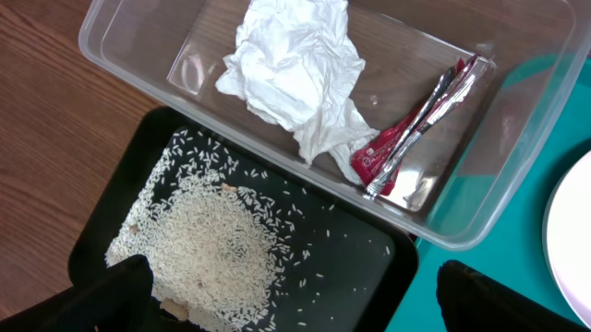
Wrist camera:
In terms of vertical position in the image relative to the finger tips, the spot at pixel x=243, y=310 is further down.
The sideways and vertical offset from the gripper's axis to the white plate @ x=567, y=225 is 22.4 cm to the right and 7.9 cm down.
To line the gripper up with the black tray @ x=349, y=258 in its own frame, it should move 5.0 cm to the right and 12.8 cm down.
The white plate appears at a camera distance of 24.5 cm.
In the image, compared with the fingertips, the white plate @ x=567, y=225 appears higher.
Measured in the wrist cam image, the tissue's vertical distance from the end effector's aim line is 3.6 cm up.
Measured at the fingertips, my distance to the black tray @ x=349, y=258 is 19.9 cm.
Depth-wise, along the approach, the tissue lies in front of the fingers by 21.1 cm.
